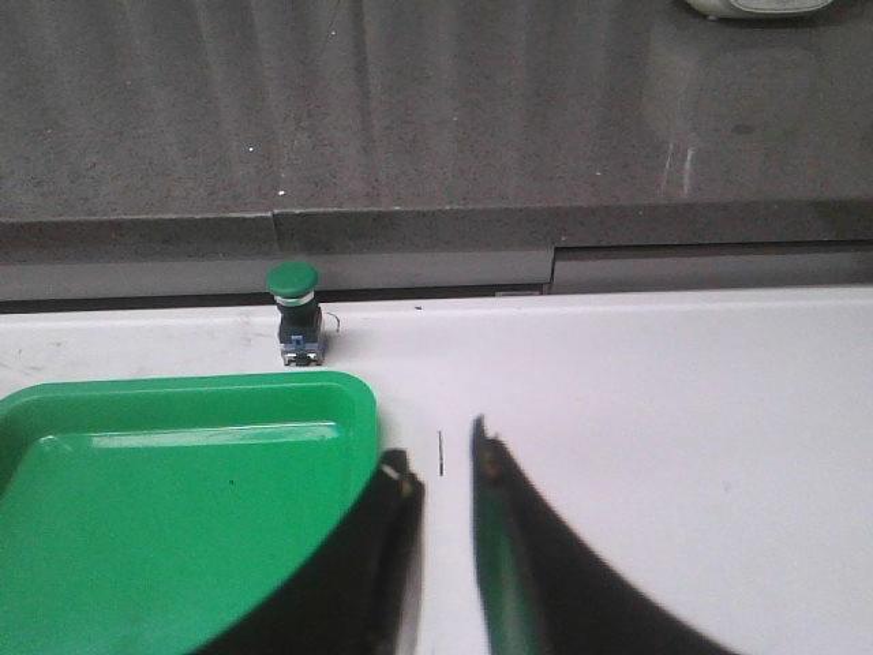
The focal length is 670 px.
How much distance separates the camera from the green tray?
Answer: Approximately 0.415 m
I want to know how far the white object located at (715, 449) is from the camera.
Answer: Approximately 0.452 m
